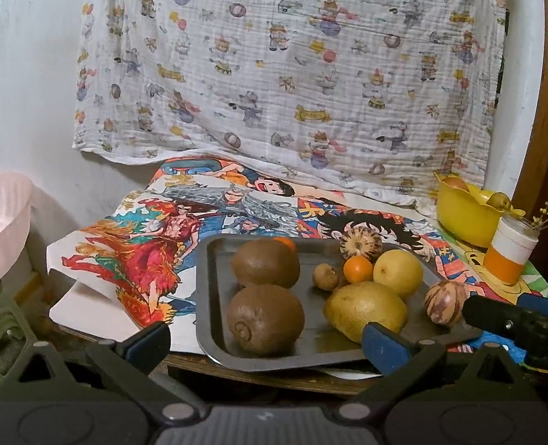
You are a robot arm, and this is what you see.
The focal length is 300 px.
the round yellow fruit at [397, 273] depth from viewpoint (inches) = 11.5
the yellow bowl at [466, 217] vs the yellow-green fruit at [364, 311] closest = yellow-green fruit
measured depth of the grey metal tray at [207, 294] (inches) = 9.8
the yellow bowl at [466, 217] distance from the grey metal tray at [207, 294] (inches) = 19.3
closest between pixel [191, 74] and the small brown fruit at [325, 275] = small brown fruit at [325, 275]
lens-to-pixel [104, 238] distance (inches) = 11.7
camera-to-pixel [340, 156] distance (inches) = 24.0
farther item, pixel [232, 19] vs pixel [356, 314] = pixel [232, 19]
